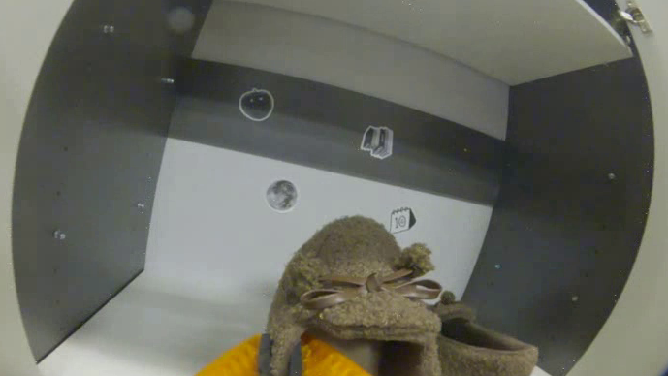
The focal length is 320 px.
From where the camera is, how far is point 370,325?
0.348ft

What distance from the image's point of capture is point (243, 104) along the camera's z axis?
205 mm

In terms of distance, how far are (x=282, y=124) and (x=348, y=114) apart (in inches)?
1.97

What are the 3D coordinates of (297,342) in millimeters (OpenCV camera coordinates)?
(-12, 71, 111)

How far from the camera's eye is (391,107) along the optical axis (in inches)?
9.16

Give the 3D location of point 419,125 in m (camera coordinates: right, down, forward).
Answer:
(0.071, -0.056, 0.242)

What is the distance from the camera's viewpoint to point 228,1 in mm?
187

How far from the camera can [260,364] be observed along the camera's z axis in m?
0.096

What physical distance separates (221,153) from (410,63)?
0.172 m

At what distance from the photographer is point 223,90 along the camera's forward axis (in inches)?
7.82

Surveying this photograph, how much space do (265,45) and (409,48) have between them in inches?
4.66

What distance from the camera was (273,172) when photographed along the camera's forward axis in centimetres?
21.9

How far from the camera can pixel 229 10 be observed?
0.188 metres

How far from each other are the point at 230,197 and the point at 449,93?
0.205 meters

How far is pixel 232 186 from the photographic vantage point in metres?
0.213

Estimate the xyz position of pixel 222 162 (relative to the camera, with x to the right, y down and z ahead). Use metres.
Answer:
(-0.078, -0.021, 0.208)

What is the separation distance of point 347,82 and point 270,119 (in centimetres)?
6.7

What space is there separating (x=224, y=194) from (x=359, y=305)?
0.142 m
